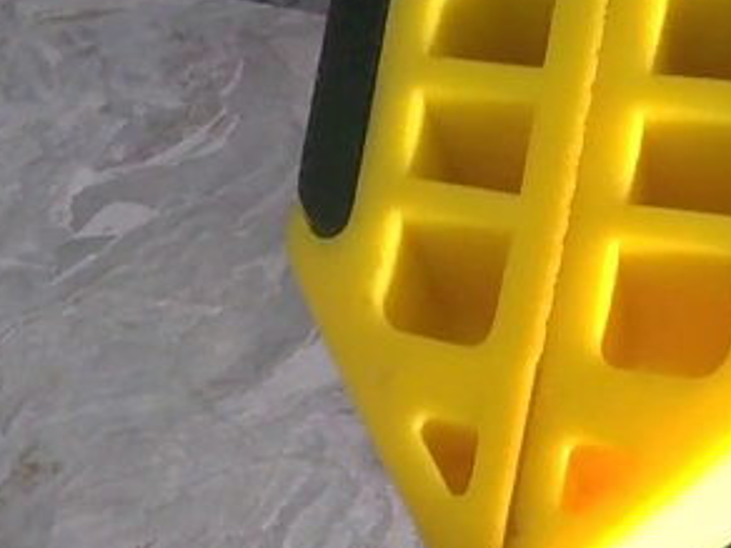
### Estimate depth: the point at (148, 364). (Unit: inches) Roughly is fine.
14in

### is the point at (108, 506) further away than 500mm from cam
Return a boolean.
False

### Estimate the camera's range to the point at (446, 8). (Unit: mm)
88mm

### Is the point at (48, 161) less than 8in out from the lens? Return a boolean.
False

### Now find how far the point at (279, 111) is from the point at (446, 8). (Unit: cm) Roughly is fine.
42cm

